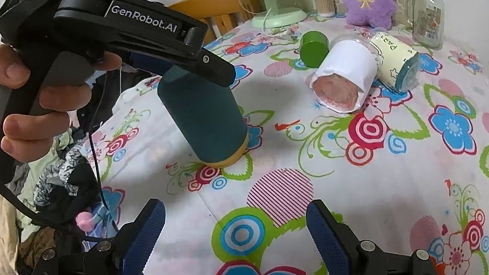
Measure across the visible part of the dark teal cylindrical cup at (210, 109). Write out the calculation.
Real size ≈ 6.0 cm
Edges: (179, 129), (233, 96)
Size in pixels = sqrt((233 - 179)^2 + (129 - 96)^2) = 63 px
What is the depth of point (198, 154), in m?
0.222
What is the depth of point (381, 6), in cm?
31.7
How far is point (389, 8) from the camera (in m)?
0.311
